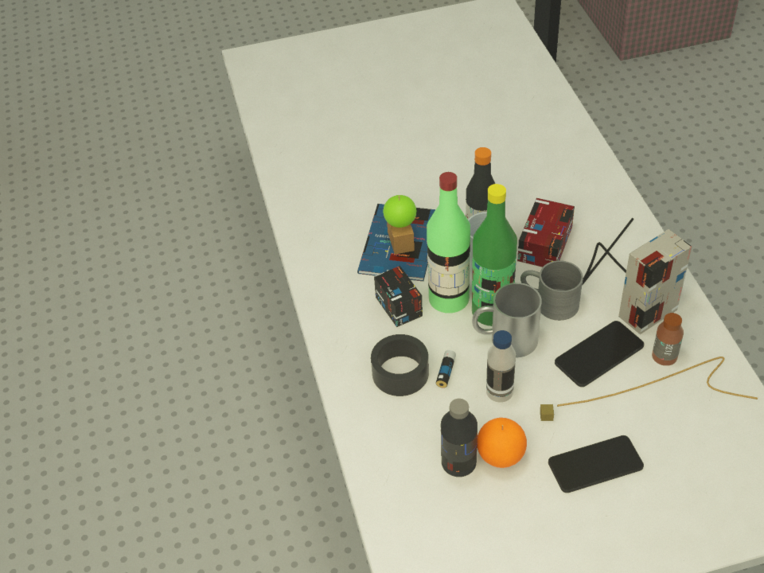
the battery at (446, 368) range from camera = 1.9 m
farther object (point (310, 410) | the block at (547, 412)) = point (310, 410)
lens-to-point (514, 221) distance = 2.1 m
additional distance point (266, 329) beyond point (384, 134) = 0.4 m
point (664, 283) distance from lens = 1.9 m
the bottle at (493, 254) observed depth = 1.8 m
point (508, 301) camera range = 1.9 m
